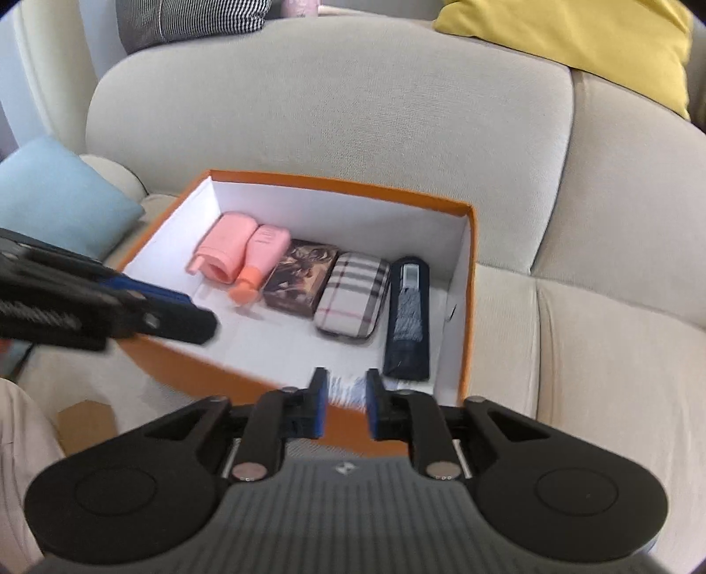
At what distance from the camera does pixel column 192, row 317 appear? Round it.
14 centimetres

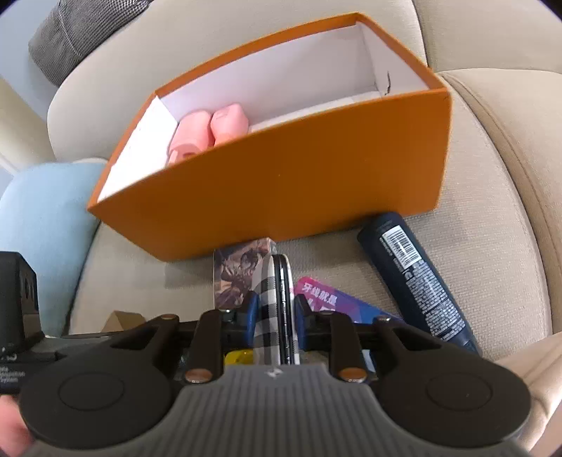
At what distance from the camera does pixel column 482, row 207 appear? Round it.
19 centimetres

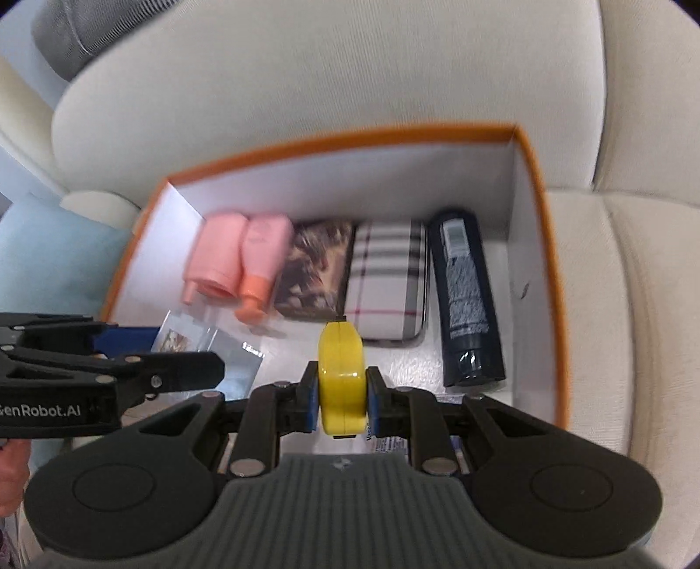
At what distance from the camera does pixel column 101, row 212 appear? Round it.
46 centimetres

